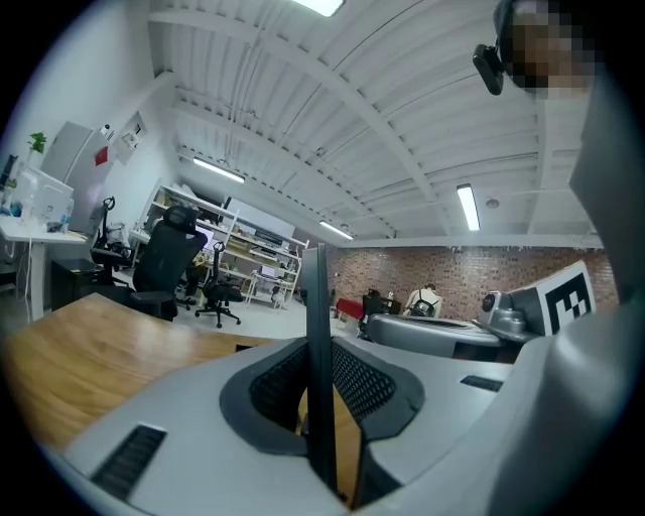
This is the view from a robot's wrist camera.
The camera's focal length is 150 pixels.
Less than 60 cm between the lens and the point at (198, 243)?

no

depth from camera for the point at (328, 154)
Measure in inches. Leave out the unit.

82.0

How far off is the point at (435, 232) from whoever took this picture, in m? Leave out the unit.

3.054

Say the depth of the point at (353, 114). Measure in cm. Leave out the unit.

134.0

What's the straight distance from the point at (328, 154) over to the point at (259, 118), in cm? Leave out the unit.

114.2

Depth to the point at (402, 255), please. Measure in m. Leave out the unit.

3.435

